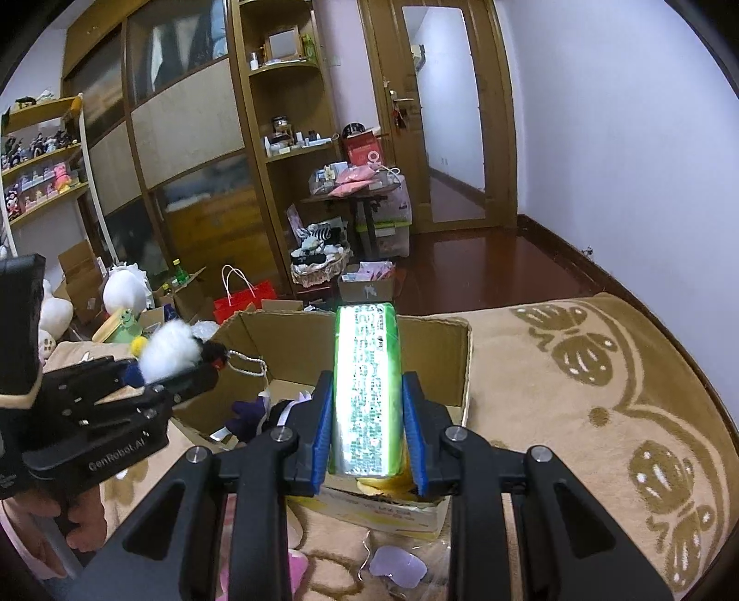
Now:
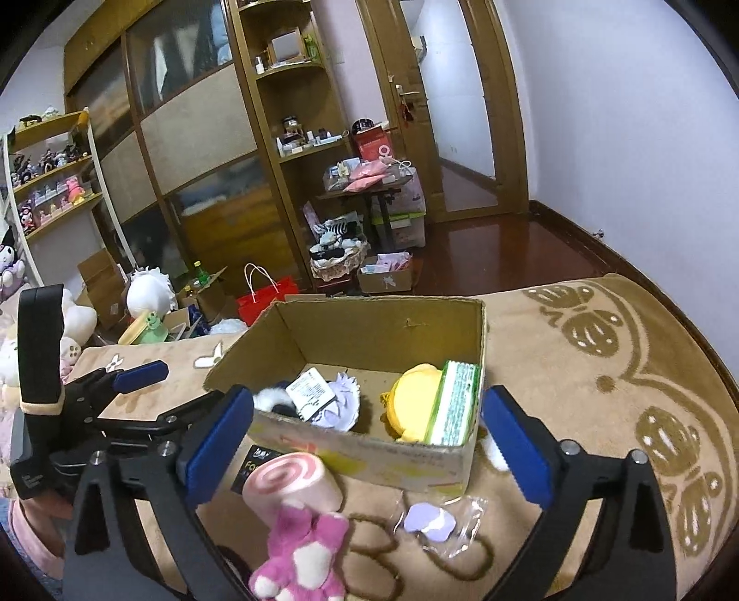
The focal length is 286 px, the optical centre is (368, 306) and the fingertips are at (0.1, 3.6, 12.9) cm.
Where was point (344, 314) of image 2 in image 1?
[313, 329]
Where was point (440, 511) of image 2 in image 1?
[410, 556]
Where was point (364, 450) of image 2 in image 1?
[323, 495]
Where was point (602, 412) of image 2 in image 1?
[593, 447]
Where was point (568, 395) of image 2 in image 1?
[557, 427]
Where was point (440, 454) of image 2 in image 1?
[408, 510]
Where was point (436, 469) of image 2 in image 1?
[405, 520]
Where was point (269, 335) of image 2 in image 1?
[231, 348]
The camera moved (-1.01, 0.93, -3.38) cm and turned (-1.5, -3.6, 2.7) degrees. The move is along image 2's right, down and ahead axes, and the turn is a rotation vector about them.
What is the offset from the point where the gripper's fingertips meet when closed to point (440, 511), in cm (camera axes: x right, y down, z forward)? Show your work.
In image 1: (410, 556)
Lens distortion: too large to triangulate
Estimated depth ≈ 18.3 cm
Right of the camera ≈ 5.8 cm
Down from the camera ≈ 16.6 cm
Offset = (right, down, depth) - fingertips = (5.8, 16.6, 18.3) - (0.1, 3.6, 12.9) = (5.7, 13.0, 5.4) cm
Is that point where the fingertips would close? no
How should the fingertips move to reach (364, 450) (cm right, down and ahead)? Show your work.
In image 1: (323, 495)
Lens distortion: too large to triangulate
Estimated depth ≈ 17.5 cm
Right of the camera ≈ -0.3 cm
Down from the camera ≈ 9.6 cm
Offset = (right, down, depth) - fingertips = (-0.3, 9.6, 17.5) - (0.1, 3.6, 12.9) = (-0.4, 6.0, 4.6) cm
Is that point where the fingertips would close? no
